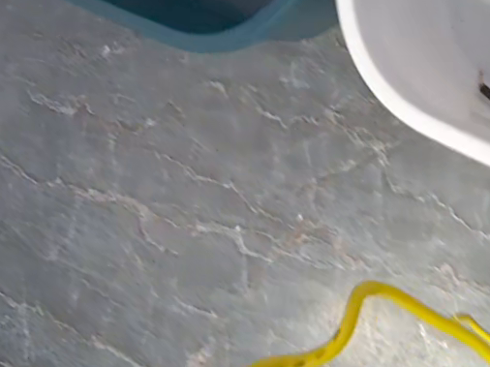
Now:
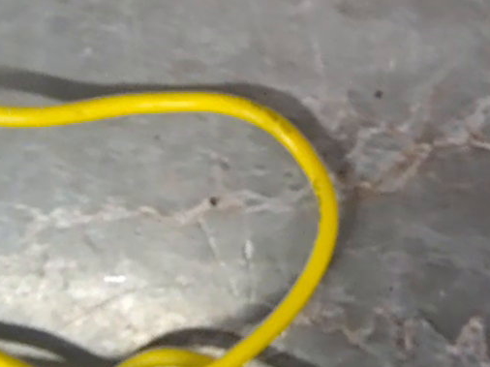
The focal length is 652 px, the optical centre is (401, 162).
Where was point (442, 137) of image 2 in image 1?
out of view
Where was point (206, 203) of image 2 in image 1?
out of view
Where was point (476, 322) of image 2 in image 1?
out of view
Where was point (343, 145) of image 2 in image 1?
out of view
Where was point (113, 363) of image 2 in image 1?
out of view
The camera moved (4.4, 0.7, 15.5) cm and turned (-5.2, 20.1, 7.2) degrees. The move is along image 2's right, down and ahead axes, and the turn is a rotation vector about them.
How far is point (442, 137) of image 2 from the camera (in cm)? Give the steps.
Match in image 1: out of view, so can't triangulate
Estimated depth ~ 9.6 cm
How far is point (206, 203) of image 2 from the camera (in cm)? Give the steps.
Match in image 1: out of view, so can't triangulate
Estimated depth ~ 9.8 cm
